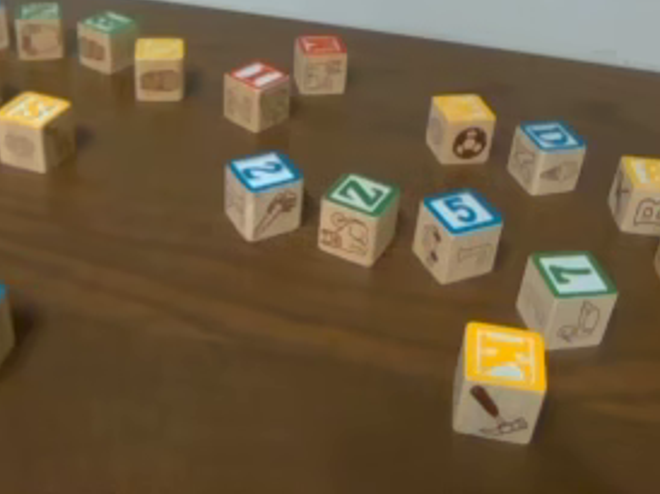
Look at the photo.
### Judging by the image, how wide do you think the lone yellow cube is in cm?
3cm

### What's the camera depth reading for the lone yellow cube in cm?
Its depth is about 29cm.

